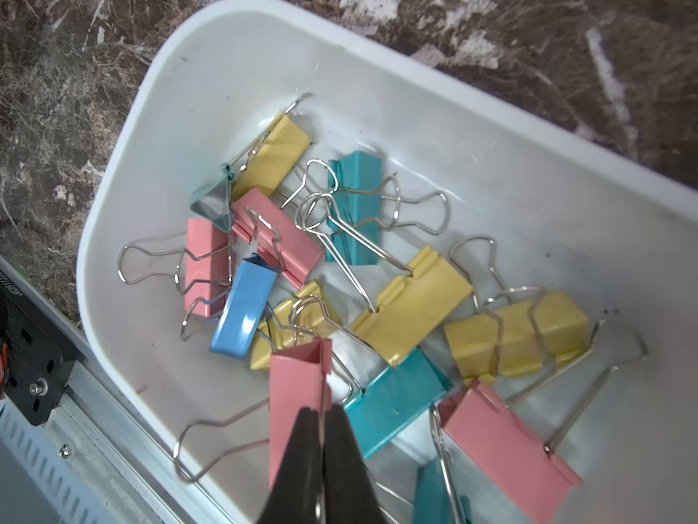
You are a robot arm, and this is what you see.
**You're trying to reach the blue clip @ (256, 275). Move left or right?**
Left.

**Is the gripper's aim off the pink clip @ (283, 241) by no more than 0.01 metres?**
No.

**How far left or right of the fingertips is the teal clip @ (406, 388)?**
0.042 metres right.

